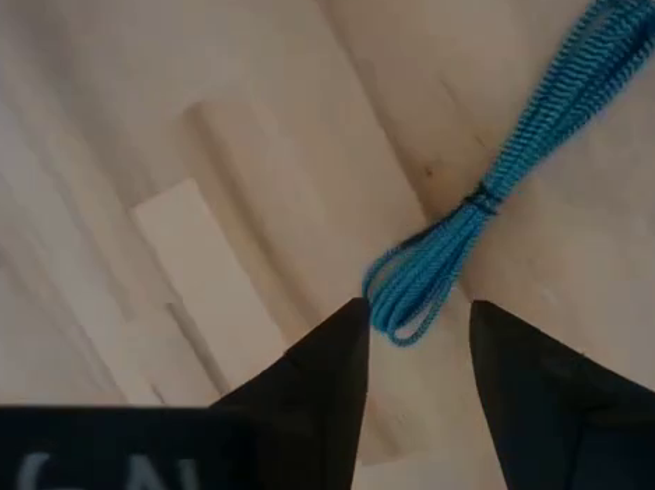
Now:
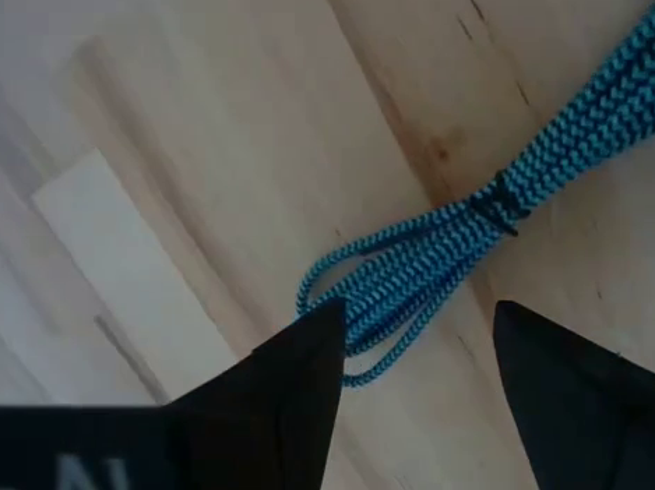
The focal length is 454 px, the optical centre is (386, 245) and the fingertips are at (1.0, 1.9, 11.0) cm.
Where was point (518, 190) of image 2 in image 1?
[492, 186]
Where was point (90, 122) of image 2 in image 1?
[189, 158]
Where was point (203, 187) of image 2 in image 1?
[269, 205]
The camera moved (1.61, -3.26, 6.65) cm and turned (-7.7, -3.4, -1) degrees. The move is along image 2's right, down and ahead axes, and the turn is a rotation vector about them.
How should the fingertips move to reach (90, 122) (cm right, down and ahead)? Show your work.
Same point in image 1: (189, 158)
Lens distortion: small
Corrected for the turn = (189, 158) rotated by (7.7, 3.4, 1) degrees = (216, 92)
Shift in x = 216 - 90 = 126 px
Pixels from centre = 216 - 386 = -170 px
Depth = (focal length × move right - pixels from centre × move ahead) / shift = (454 × 1.61 - (-170) × 6.65) / 126 = (730.94 - (-1130.5)) / 126 = 1861.44 / 126 = 14.8 cm
Right of the camera ≈ -9.8 cm
Down from the camera ≈ -4.1 cm
Offset = (right, down, depth) - fingertips = (-9.8, -4.1, 14.8) - (1.0, 1.9, 11.0) = (-10.8, -6.0, 3.8) cm
Is that point where the fingertips would close? no
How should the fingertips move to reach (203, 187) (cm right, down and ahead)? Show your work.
Same point in image 1: (269, 205)
Lens distortion: small
Corrected for the turn = (269, 205) rotated by (7.7, 3.4, 1) degrees = (296, 142)
Shift in x = 296 - 203 = 93 px
Pixels from centre = 296 - 386 = -90 px
Depth = (focal length × move right - pixels from centre × move ahead) / shift = (454 × 1.61 - (-90) × 6.65) / 93 = (730.94 - (-598.5)) / 93 = 1329.44 / 93 = 14.3 cm
Right of the camera = (x - centre x) × depth / focal length = (203 - 386) × 14.3 / 454 = -5.8 cm
Down from the camera = (y - centre y) × depth / focal length = (187 - 245) × 14.3 / 454 = -1.8 cm
Offset = (right, down, depth) - fingertips = (-5.8, -1.8, 14.3) - (1.0, 1.9, 11.0) = (-6.8, -3.7, 3.3) cm
Is that point where the fingertips would close? no
